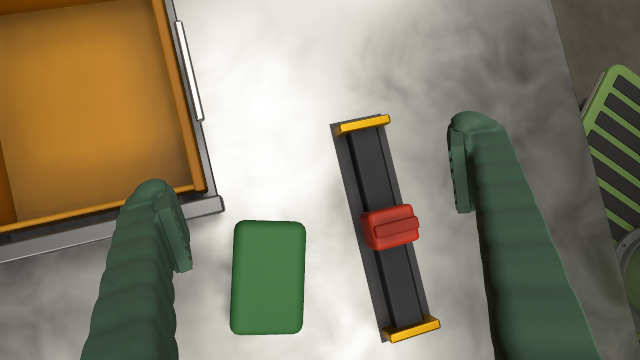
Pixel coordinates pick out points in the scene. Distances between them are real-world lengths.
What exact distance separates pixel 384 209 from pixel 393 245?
0.029 meters

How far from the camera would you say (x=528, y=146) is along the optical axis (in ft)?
1.325

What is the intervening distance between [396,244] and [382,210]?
1.11 inches

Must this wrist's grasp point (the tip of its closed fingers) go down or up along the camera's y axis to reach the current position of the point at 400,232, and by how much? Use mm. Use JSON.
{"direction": "down", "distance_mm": 39}

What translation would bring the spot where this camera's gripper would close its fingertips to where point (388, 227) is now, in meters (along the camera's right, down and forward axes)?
(0.055, 0.035, 0.098)

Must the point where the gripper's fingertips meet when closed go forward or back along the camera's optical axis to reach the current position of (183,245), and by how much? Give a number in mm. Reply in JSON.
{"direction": "back", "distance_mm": 35}

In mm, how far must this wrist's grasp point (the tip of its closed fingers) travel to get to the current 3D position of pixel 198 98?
114

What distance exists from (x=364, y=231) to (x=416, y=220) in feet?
0.143

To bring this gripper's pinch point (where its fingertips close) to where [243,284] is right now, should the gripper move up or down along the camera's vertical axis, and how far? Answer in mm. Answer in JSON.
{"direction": "down", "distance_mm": 76}

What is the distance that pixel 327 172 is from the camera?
365 mm

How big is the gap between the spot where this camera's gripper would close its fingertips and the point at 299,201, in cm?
12.7

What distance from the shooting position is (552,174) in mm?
407

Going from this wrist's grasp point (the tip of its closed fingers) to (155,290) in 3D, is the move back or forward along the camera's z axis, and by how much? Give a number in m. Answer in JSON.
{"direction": "back", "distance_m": 0.094}

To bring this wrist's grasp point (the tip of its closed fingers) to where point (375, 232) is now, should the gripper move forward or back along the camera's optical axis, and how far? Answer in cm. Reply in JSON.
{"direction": "forward", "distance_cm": 9.8}

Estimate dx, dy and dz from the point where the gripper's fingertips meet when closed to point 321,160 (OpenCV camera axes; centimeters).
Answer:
(0.4, -1.7, 13.1)

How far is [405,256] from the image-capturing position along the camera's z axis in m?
0.358

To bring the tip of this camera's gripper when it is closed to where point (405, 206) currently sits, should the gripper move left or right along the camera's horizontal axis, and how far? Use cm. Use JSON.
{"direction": "right", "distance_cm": 7.0}

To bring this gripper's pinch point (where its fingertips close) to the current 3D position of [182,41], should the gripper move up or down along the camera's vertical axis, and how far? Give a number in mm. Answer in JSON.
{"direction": "up", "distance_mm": 94}

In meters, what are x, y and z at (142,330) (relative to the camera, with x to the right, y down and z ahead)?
(-0.046, 0.039, 0.114)

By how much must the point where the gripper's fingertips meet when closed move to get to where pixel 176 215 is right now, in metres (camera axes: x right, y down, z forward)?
(-0.063, 0.016, -0.031)
